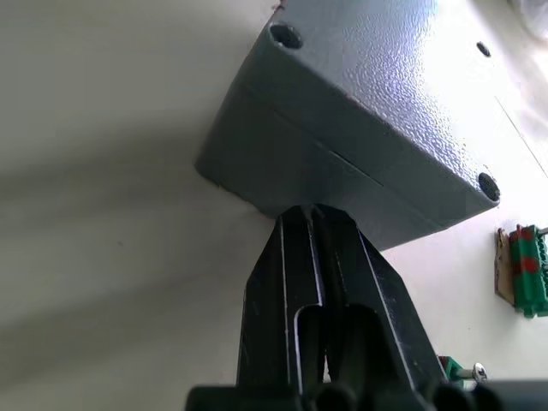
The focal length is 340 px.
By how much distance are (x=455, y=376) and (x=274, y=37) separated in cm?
12.2

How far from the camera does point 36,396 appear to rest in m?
0.069

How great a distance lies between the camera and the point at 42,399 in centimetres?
6.9

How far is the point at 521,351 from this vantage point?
0.482 ft

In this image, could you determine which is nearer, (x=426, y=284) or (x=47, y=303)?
(x=47, y=303)

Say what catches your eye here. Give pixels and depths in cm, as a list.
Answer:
- lid [385,94]: 7.7 cm

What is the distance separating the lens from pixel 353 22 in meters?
0.084

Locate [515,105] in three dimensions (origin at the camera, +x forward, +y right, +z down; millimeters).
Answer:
(261, 190, -77)

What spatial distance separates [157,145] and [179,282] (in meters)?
0.042

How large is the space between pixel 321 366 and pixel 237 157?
56 mm

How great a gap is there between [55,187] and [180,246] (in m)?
0.034

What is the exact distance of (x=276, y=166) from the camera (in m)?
0.091

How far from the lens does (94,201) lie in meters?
0.087

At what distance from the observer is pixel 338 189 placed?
9.1cm

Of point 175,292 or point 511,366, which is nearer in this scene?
point 175,292

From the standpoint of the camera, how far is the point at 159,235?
0.303ft

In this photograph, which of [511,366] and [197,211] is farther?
[511,366]

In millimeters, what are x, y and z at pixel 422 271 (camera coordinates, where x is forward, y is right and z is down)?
(137, 61, 28)
